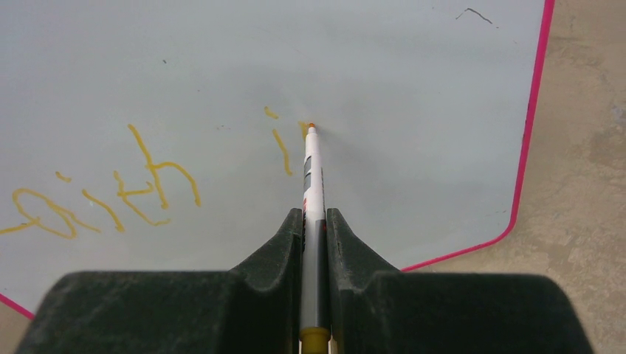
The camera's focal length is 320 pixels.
Compare pixel (26, 278) with pixel (145, 18): which one is closer to the camera? Checking pixel (26, 278) against pixel (145, 18), the one with less depth is pixel (145, 18).
Which is farther from the spot the photo was taken from, pixel (551, 160) or pixel (188, 163)? Comparing pixel (188, 163) and pixel (551, 160), the more distant object is pixel (551, 160).
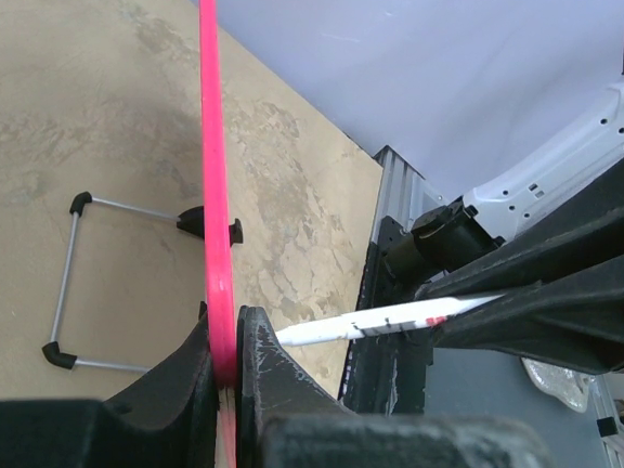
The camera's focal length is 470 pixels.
Compare pixel (362, 164) with pixel (23, 119): which one is closer to the camera? Checking pixel (362, 164) against pixel (23, 119), the one with less depth is pixel (23, 119).
Which is farther from the spot the photo was taken from, pixel (68, 83) or pixel (441, 213)? Comparing pixel (441, 213) and pixel (68, 83), the more distant object is pixel (441, 213).
